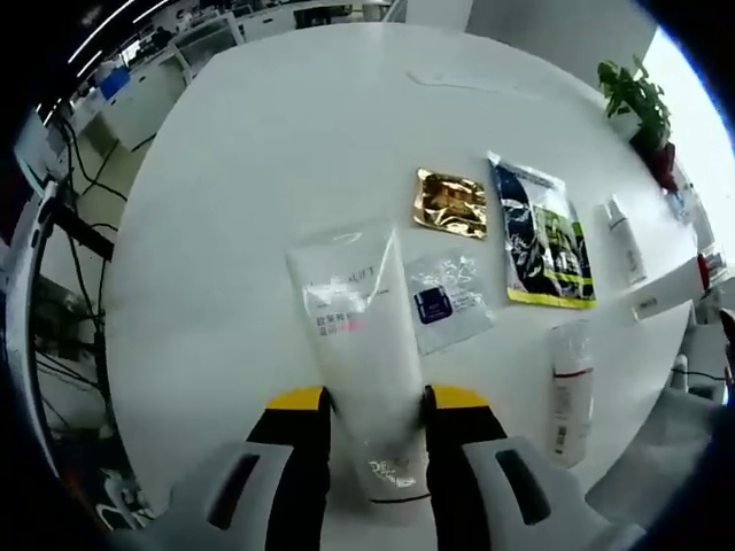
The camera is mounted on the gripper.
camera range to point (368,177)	7.7 inches.
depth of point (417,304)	6.3 inches.
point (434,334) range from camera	6.1 inches.
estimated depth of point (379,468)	4.0 inches.
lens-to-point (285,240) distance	6.9 inches.
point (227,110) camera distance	9.7 inches.
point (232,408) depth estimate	5.1 inches.
